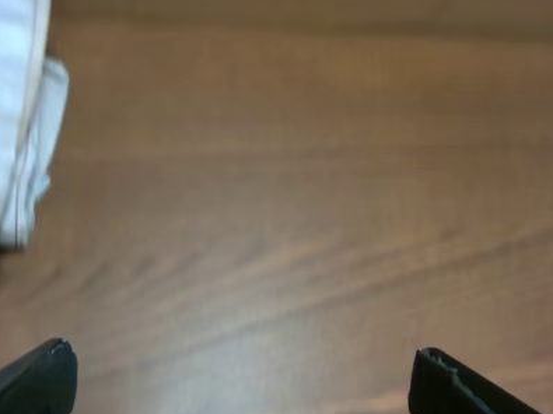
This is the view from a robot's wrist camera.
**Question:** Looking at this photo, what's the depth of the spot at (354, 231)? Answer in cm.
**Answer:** 38.5

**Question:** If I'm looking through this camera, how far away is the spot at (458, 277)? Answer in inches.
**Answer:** 15.4

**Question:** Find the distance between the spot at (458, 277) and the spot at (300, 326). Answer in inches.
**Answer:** 5.9

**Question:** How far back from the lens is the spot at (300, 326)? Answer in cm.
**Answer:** 33.0

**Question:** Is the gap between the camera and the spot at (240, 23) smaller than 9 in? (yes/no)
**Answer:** no

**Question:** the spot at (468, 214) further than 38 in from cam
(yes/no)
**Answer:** no

